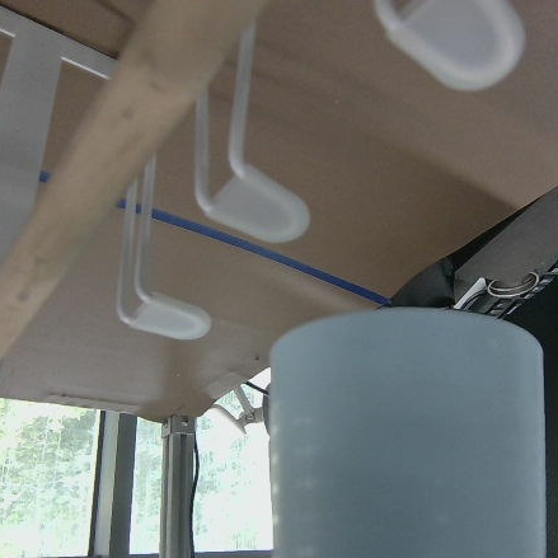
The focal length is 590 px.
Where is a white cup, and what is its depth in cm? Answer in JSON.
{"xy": [407, 412], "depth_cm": 12.1}
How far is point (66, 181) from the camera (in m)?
0.114
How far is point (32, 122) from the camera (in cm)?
24.1
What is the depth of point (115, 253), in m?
0.435
